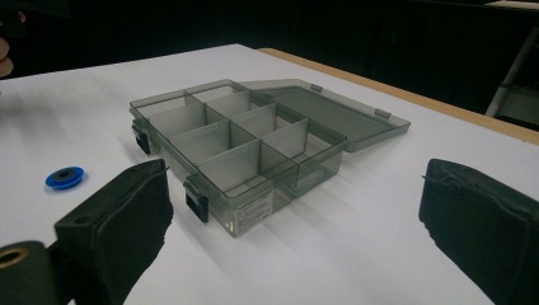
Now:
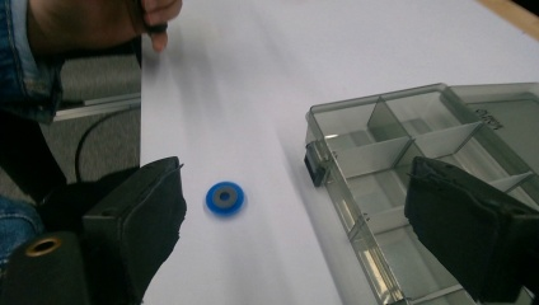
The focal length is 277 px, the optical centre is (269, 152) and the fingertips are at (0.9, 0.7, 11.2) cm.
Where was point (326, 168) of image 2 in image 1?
[145, 132]
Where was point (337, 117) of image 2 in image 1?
[157, 108]
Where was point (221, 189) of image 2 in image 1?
[60, 172]
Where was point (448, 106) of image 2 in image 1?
[241, 94]
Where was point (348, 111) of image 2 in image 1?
[165, 104]
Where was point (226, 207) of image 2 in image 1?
[66, 181]
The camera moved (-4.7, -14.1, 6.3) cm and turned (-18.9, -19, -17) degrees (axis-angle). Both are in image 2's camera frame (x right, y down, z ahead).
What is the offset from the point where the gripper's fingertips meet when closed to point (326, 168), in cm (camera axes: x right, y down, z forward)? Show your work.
Match in image 1: (145, 132)
Lens distortion: small
Without the rotation = (145, 132) rotated by (18.9, 19, 17) degrees = (262, 17)
Shift in y = 17 - 168 = -151 px
Pixels from centre = 17 - 152 = -135 px
Depth = (focal length * move down - pixels from centre * move ahead) / shift = (277 * (-14.1) - (-135) * 6.3) / (-151) = (-3905.7 - (-850.5)) / (-151) = -3055.2 / (-151) = 20.2 cm
Right of the camera = (x - centre x) * depth / focal length = (326 - 269) * 20.2 / 277 = 4.2 cm
Down from the camera = (y - centre y) * depth / focal length = (168 - 152) * 20.2 / 277 = 1.2 cm
From the fingertips = (right, down, depth) - fingertips = (4.2, 1.2, 20.2) - (0.9, 0.7, 11.2) = (3.3, 0.5, 9.0) cm
Between the fingers? no
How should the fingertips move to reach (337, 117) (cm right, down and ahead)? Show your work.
Match in image 1: (157, 108)
Lens distortion: small
Without the rotation = (157, 108) rotated by (18.9, 19, 17) degrees = (279, -8)
Shift in y = -8 - 117 = -125 px
Pixels from centre = -8 - 152 = -160 px
Depth = (focal length * move down - pixels from centre * move ahead) / shift = (277 * (-14.1) - (-160) * 6.3) / (-125) = (-3905.7 - (-1008)) / (-125) = -2897.7 / (-125) = 23.2 cm
Right of the camera = (x - centre x) * depth / focal length = (337 - 269) * 23.2 / 277 = 5.7 cm
Down from the camera = (y - centre y) * depth / focal length = (117 - 152) * 23.2 / 277 = -2.9 cm
From the fingertips = (right, down, depth) - fingertips = (5.7, -2.9, 23.2) - (0.9, 0.7, 11.2) = (4.8, -3.6, 12.0) cm
Between the fingers? no
